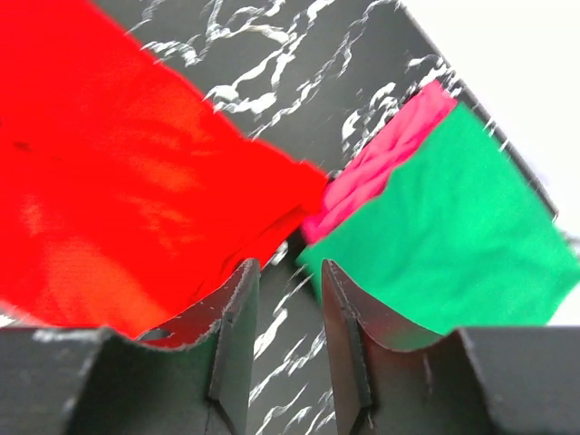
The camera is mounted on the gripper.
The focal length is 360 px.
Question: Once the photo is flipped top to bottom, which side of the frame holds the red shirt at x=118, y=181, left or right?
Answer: left

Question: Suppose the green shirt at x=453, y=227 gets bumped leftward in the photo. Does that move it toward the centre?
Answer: yes

